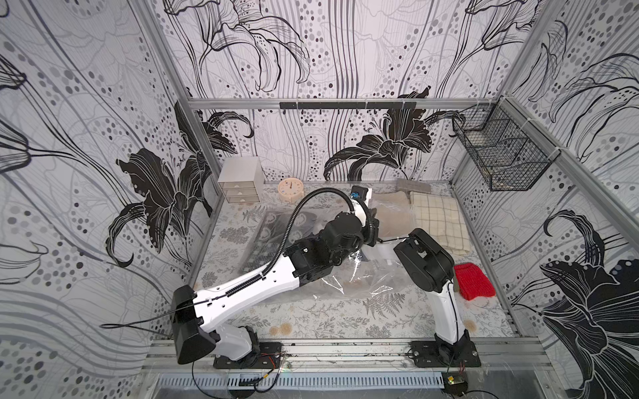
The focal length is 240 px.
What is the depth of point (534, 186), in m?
0.777
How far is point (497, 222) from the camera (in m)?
0.974
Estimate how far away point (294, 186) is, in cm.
118.7
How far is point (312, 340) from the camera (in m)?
0.785
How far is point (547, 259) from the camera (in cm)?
74.7
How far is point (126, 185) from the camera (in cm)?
66.8
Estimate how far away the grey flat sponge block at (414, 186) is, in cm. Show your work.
Actual size ≈ 17.2 cm
Edge pixels: (396, 184), (431, 187)
Apparent size = √((431 − 396)² + (187 − 184)²) = 35 px
Distance = focal length × actual size / apparent size = 240 × 17.2 / 35 = 117.9 cm
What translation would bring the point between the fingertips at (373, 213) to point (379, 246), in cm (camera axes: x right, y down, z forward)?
1.8, 9.5, 1.8
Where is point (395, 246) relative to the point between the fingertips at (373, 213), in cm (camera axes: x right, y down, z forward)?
4.4, 8.1, -5.4
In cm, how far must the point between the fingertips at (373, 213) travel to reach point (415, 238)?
12.4
